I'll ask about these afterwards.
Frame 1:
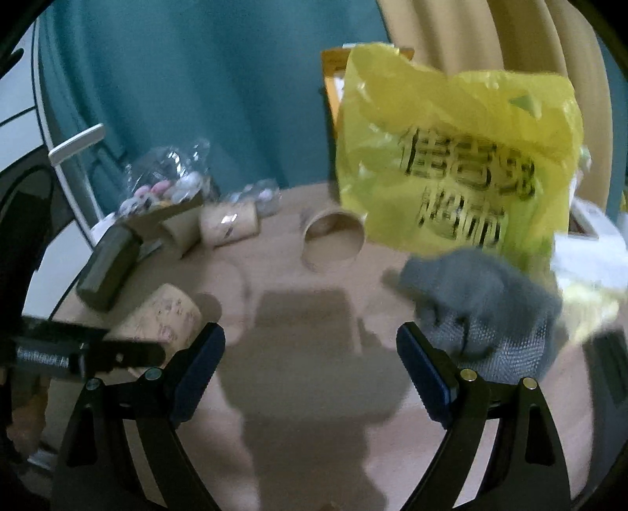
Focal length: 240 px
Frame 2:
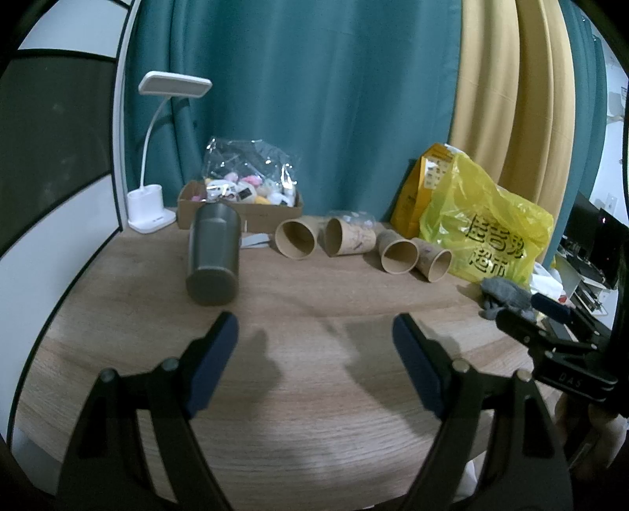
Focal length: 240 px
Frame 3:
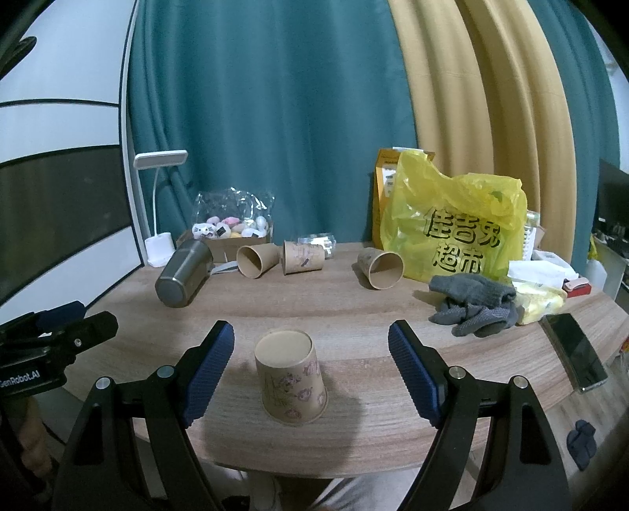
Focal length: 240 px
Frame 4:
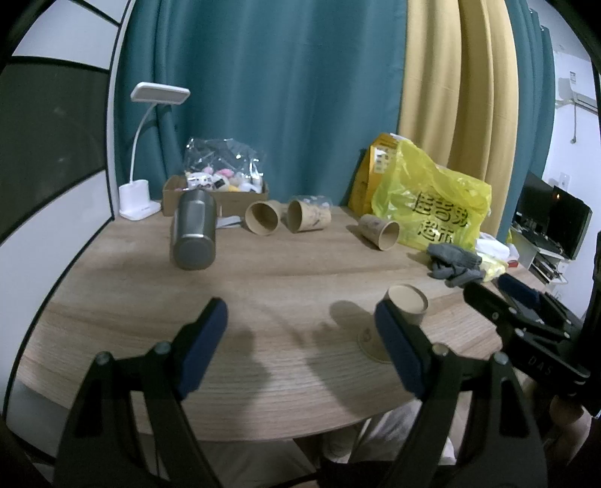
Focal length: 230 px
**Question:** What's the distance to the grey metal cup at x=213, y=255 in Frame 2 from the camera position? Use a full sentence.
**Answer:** The grey metal cup at x=213, y=255 in Frame 2 appears at a camera distance of 276 mm.

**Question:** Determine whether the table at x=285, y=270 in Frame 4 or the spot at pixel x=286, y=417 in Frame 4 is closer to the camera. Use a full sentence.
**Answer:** Between the table at x=285, y=270 in Frame 4 and the spot at pixel x=286, y=417 in Frame 4, the lens is nearest to the spot at pixel x=286, y=417 in Frame 4.

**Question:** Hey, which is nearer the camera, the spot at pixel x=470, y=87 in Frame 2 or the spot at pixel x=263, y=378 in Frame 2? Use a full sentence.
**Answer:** Looking at the spot at pixel x=470, y=87 in Frame 2 and the spot at pixel x=263, y=378 in Frame 2, the camera sits closer to the spot at pixel x=263, y=378 in Frame 2.

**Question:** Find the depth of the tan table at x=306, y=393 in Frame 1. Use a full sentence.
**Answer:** The distance from the camera to the tan table at x=306, y=393 in Frame 1 is 171 mm.

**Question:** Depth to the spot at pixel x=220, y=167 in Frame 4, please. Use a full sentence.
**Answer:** The distance from the camera to the spot at pixel x=220, y=167 in Frame 4 is 519 mm.

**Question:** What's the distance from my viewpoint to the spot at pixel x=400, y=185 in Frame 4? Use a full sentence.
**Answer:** From the look of it, the spot at pixel x=400, y=185 in Frame 4 is 525 mm from the camera.

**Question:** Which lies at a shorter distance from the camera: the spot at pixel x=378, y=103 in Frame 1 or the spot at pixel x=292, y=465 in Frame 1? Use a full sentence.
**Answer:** Out of the spot at pixel x=378, y=103 in Frame 1 and the spot at pixel x=292, y=465 in Frame 1, closest to the camera is the spot at pixel x=292, y=465 in Frame 1.

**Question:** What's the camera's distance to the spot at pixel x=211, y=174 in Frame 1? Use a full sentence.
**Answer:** From the lens, the spot at pixel x=211, y=174 in Frame 1 is about 486 mm away.

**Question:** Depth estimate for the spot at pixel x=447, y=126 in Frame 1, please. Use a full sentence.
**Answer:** The distance between the lens and the spot at pixel x=447, y=126 in Frame 1 is 201 mm.

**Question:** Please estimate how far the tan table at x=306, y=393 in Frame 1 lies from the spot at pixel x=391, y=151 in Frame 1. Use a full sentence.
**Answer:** The vector from the tan table at x=306, y=393 in Frame 1 to the spot at pixel x=391, y=151 in Frame 1 has a length of 267 mm.

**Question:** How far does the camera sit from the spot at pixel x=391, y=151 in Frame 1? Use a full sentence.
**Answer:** From the look of it, the spot at pixel x=391, y=151 in Frame 1 is 256 mm from the camera.

